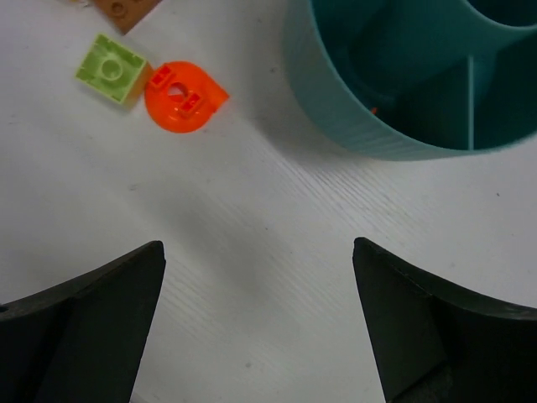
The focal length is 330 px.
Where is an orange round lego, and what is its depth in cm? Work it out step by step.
Position in the image: (180, 96)
Opposite edges: (153, 73), (207, 121)
Span in the image = √((207 − 153)² + (121 − 73)²) = 72 px
Real span ≈ 4.4 cm
Distance from the camera = focal length × real span / span in the image = 330 × 4.4 / 72 = 20.2 cm
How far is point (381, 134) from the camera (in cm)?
14.8
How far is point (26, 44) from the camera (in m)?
0.208
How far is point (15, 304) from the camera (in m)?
0.081
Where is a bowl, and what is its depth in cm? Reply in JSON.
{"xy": [352, 117], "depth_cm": 15.3}
